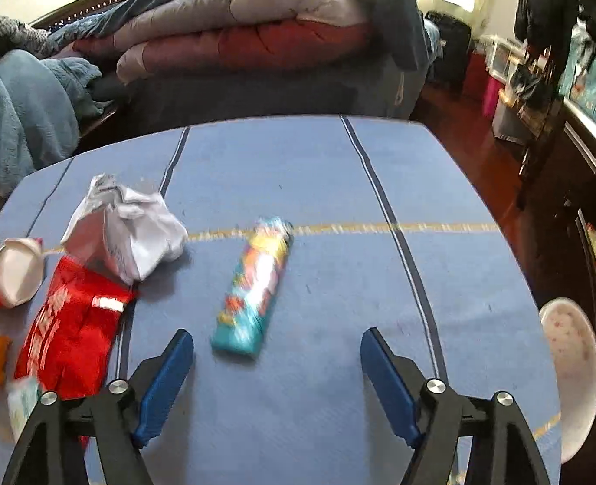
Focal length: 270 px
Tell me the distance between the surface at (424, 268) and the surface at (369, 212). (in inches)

Around 2.1 inches, point to point.

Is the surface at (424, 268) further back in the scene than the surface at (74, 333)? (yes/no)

yes

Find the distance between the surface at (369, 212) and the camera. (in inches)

The depth is 6.9 inches.

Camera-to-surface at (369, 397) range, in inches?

About 4.2 inches from the camera.

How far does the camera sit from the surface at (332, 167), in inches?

Around 8.1 inches.

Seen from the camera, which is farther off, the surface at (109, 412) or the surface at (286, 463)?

It's the surface at (286, 463).

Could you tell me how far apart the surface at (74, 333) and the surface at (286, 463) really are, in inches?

Around 5.0 inches, point to point.

